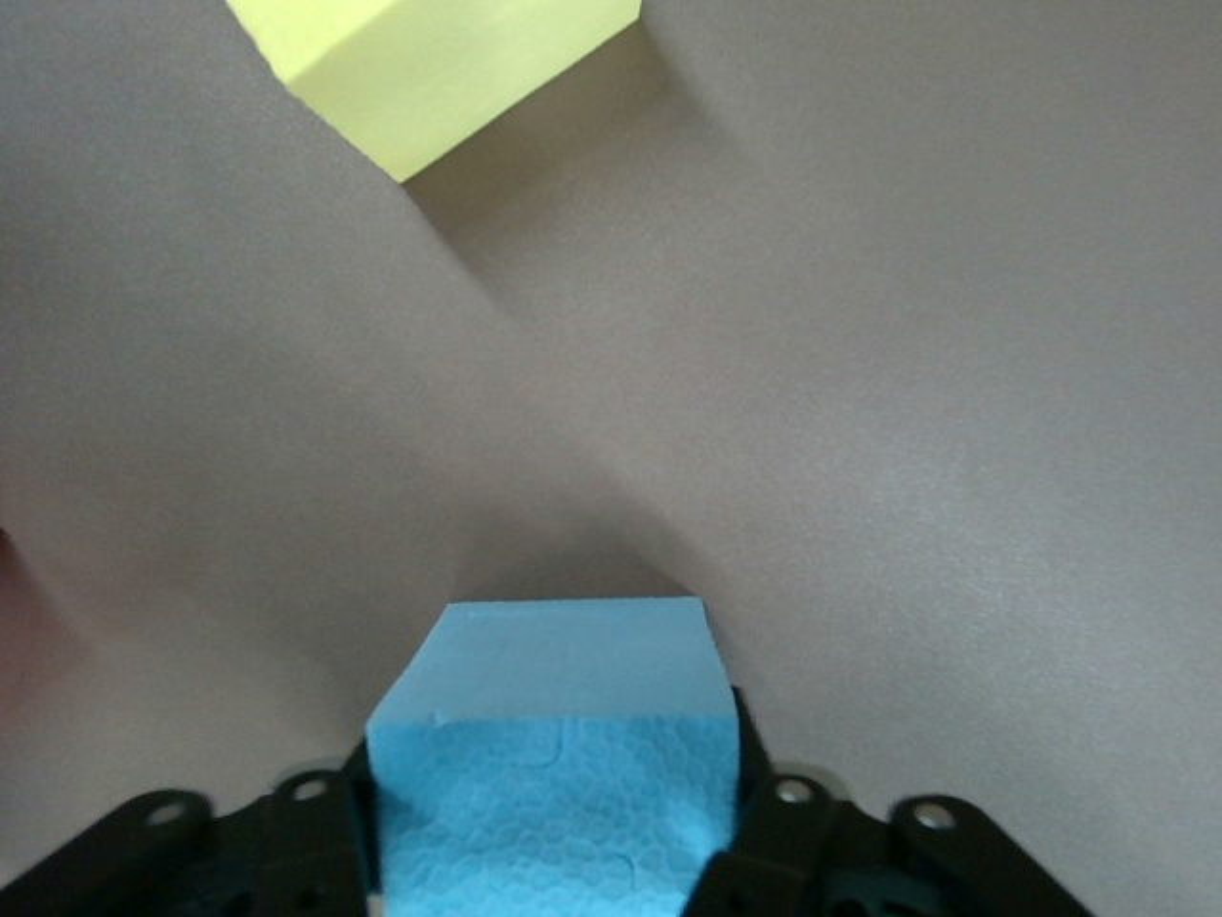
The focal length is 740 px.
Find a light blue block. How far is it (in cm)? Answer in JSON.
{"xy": [554, 740], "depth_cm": 11.5}
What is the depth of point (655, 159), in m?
0.159
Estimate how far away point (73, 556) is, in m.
0.172
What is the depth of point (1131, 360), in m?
0.165
